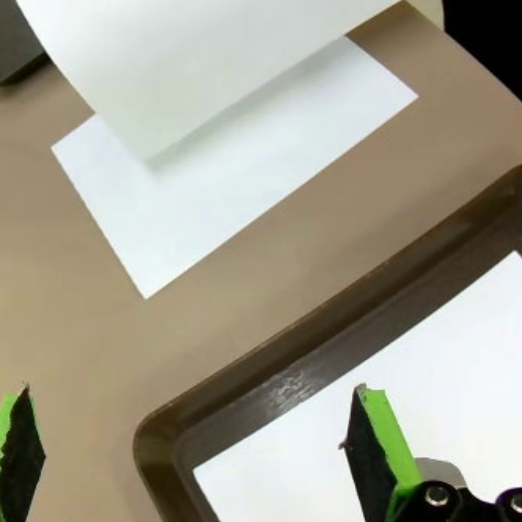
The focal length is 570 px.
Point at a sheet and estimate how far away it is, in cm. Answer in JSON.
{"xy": [167, 208], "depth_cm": 50.6}
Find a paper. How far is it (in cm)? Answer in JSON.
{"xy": [164, 22], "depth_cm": 39.6}
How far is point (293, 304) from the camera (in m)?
0.436
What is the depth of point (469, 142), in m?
0.442
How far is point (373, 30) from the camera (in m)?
0.518
